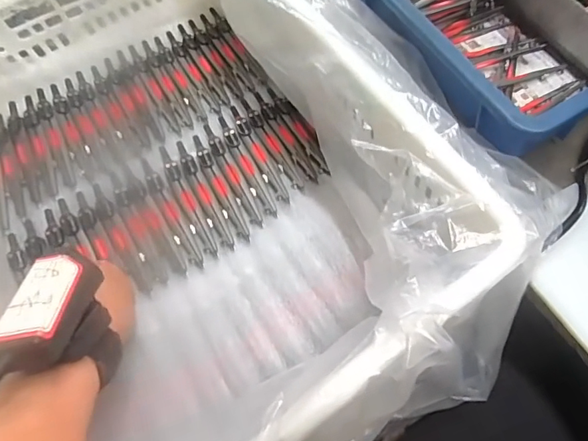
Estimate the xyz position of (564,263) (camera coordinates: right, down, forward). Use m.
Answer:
(0.206, 0.034, 0.344)

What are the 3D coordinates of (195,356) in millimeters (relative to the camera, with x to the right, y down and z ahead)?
(-72, 104, 415)

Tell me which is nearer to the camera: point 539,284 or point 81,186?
point 539,284

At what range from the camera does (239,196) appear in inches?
18.74

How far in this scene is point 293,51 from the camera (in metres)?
0.387

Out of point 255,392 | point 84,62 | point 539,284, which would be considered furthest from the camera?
point 84,62

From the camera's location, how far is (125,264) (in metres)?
0.468

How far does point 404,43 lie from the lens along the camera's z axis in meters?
0.440

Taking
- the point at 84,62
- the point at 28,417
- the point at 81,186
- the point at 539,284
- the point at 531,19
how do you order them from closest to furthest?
the point at 28,417
the point at 539,284
the point at 531,19
the point at 81,186
the point at 84,62

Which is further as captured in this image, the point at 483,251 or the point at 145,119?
the point at 145,119

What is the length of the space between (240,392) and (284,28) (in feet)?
0.932

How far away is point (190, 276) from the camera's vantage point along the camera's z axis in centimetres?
45.1

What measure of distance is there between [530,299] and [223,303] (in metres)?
0.249

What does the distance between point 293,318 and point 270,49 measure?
22.5 centimetres

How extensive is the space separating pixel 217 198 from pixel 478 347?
268 mm

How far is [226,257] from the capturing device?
0.453 m

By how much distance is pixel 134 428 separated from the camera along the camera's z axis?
40.1 centimetres

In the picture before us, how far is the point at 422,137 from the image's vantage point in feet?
1.054

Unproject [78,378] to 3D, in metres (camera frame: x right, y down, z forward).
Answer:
(-0.116, 0.085, 0.310)

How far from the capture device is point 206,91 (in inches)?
21.41

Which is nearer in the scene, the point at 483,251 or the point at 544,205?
the point at 483,251

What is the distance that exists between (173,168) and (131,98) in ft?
0.367

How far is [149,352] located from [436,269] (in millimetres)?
259
